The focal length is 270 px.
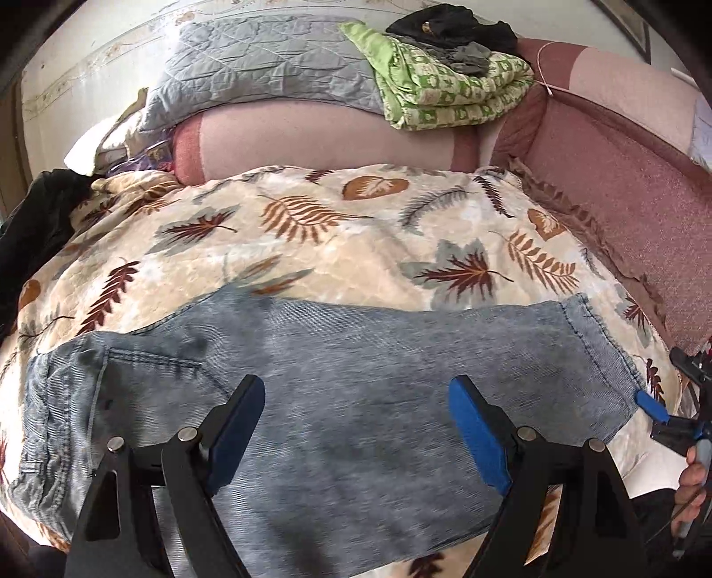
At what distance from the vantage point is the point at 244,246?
1.054 ft

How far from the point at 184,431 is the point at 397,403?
144 millimetres

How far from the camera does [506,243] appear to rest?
0.37 metres

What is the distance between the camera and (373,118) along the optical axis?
51.2 centimetres

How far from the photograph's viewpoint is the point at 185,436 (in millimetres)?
64

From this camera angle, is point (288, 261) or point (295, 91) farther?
point (295, 91)

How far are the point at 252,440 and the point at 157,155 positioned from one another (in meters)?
0.68

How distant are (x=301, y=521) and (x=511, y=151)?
0.88 m

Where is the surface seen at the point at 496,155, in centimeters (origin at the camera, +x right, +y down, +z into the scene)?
(39.8, -42.1, 60.7)

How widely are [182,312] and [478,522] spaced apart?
0.29 meters

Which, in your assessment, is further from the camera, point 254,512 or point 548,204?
point 548,204

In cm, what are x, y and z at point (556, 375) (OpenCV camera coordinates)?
(18.6, 6.5, 19.6)

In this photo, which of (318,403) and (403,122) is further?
(403,122)

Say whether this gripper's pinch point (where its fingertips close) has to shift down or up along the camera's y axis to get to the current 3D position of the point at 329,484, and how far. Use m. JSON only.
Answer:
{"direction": "down", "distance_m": 0.070}

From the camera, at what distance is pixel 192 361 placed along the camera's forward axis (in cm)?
19.1

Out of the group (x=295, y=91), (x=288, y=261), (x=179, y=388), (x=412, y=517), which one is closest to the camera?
(x=412, y=517)

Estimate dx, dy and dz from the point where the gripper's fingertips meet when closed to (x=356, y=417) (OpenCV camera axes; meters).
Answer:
(0.001, 0.038, 0.038)

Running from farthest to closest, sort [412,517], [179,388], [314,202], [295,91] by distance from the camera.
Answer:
[295,91], [314,202], [179,388], [412,517]

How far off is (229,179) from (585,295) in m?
0.65

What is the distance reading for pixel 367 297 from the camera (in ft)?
0.90

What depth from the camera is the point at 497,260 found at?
33.3 centimetres

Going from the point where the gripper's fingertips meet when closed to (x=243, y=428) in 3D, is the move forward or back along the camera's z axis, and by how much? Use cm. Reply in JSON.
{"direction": "back", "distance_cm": 4.8}

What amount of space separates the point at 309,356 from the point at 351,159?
1.712 feet

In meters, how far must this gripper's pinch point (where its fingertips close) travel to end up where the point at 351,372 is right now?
0.07

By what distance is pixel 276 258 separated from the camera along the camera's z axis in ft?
1.01

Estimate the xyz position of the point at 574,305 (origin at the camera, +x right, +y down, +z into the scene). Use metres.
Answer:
(0.268, -0.001, 0.254)

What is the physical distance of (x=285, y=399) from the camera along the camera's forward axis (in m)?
0.18
